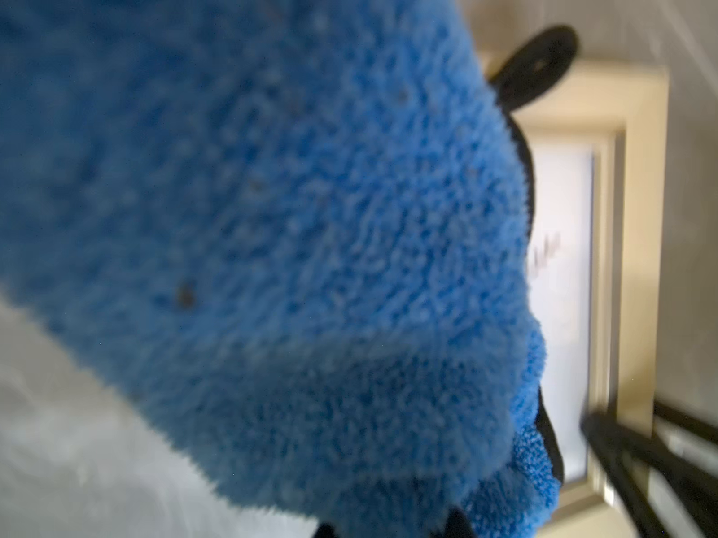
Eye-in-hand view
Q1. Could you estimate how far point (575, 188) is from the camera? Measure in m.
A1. The depth is 0.122 m.

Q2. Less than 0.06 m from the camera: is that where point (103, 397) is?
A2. no

